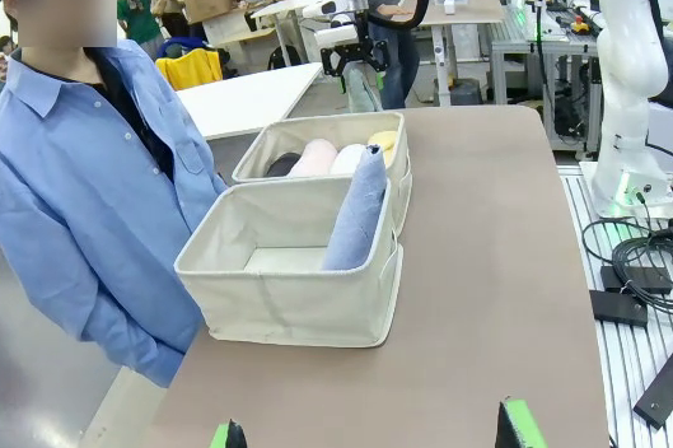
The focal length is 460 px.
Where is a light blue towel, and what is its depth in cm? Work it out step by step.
Location: (356, 222)
Edge pixels: (342, 205), (378, 217)
Size in the image = √((378 - 342)² + (217 - 205)²) = 38 px
Physical size ≈ 5.4 cm
Depth = focal length × physical size / size in the image = 460 × 5.4 / 38 = 65.4 cm
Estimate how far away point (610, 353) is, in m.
0.679
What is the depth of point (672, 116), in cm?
171.4
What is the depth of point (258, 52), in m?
4.182
